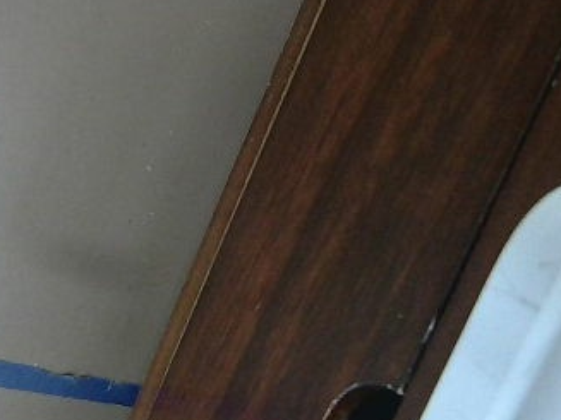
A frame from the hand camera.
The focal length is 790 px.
Of point (434, 359) and point (132, 333), the one sitting further away is point (132, 333).
Depth-wise, of point (93, 372) and point (482, 216), the nearer is point (482, 216).
Straight-line distance, point (132, 333) to point (434, 359): one hundred thirty-five millimetres.
Looking through the camera, point (55, 110) is about two hundred forty-seven millimetres away.
In this image, the depth of point (168, 208) is roughly two hundred eighty millimetres.
Point (93, 372) and point (268, 26) sit about one hundred forty millimetres from each other.
The distance between the lens and point (268, 26) is two hundred seventy-three millimetres.
